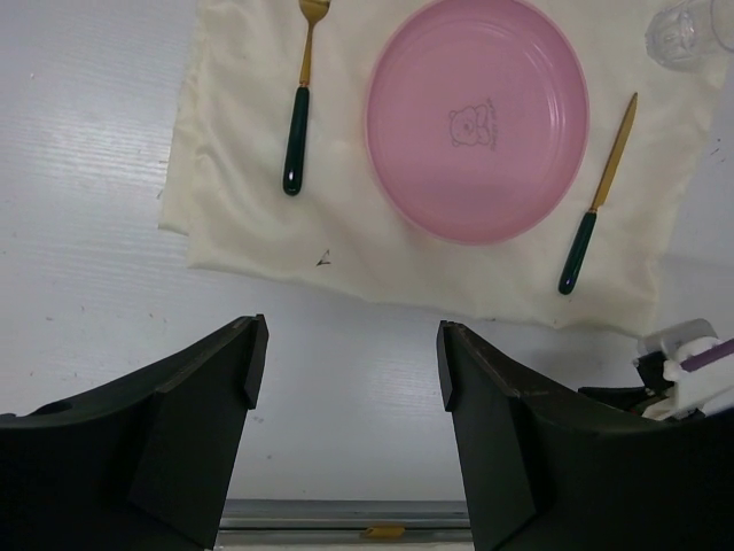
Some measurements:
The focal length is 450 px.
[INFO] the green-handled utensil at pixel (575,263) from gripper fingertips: 35.2 cm
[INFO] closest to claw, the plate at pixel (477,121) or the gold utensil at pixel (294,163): the gold utensil
